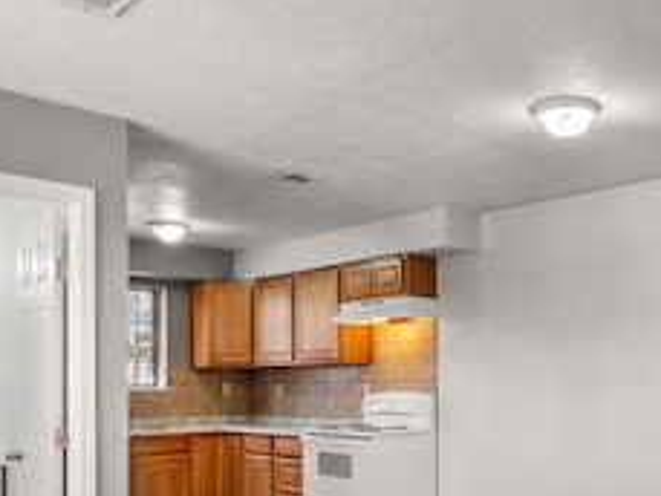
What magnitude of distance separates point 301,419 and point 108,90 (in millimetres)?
4548

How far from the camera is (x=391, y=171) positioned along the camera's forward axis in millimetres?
5065

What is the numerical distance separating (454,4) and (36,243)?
243cm

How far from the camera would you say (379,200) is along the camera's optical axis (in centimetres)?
582

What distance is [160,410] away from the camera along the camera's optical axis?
8.02m

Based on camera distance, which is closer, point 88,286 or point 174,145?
point 88,286

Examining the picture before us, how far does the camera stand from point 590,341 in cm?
515

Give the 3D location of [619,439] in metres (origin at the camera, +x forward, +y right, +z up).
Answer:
(4.86, 1.83, -1.21)

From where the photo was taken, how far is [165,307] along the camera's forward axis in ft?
27.2

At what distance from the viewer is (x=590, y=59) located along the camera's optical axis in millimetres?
3229

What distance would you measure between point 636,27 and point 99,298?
257 centimetres

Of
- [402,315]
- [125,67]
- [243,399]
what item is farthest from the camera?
[243,399]

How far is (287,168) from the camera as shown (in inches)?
200

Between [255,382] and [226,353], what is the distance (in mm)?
704

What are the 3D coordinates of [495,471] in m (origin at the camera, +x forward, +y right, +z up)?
(5.65, 1.19, -1.61)

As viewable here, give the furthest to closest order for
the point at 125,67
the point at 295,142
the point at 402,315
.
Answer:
the point at 402,315 → the point at 295,142 → the point at 125,67

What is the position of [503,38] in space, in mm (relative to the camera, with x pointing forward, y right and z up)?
(3124, 662, 762)

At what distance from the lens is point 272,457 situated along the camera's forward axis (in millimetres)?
6898

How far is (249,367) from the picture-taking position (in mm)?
8244

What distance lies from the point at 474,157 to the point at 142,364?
15.0 ft

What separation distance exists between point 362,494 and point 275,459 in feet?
4.31

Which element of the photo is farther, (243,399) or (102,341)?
(243,399)

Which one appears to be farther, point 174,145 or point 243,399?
point 243,399
